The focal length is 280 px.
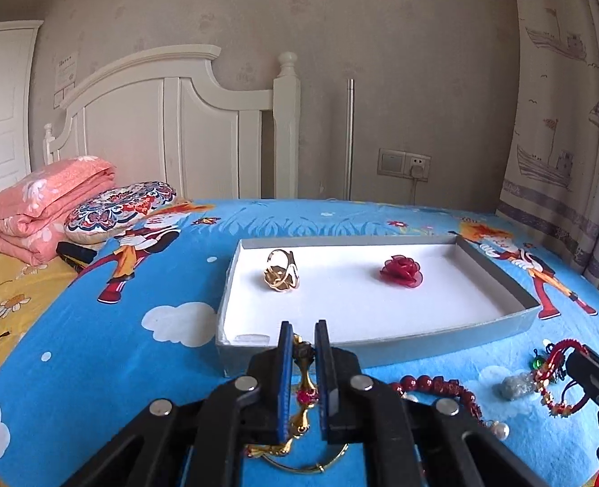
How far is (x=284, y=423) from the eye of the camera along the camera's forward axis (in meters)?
0.061

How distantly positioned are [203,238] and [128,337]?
0.212 metres

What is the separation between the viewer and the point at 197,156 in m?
0.934

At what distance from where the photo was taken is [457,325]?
222mm

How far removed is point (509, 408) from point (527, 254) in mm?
374

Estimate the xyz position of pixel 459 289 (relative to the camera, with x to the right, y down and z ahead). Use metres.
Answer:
(0.181, 0.049, 0.275)

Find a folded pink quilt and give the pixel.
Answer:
[44,200]

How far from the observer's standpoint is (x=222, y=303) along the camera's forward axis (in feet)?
0.666

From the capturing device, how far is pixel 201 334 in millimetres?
214

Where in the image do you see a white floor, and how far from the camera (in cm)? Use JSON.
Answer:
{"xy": [365, 307], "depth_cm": 24.9}

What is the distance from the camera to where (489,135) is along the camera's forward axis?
2.393 ft

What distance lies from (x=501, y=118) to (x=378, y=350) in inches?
37.90

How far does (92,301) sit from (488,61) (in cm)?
117.6

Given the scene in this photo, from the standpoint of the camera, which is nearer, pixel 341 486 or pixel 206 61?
pixel 341 486

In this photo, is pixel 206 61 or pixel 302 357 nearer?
pixel 302 357

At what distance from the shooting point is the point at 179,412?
6.0 cm

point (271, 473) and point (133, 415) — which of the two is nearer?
point (271, 473)

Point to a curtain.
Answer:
(575, 124)

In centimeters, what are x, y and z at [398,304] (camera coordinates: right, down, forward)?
(9.6, 5.9, 25.3)

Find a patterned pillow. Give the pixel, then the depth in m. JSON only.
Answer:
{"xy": [121, 211], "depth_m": 0.608}

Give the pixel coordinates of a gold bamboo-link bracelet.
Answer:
(303, 398)

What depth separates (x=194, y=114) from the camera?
0.874 metres

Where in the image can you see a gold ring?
(281,272)
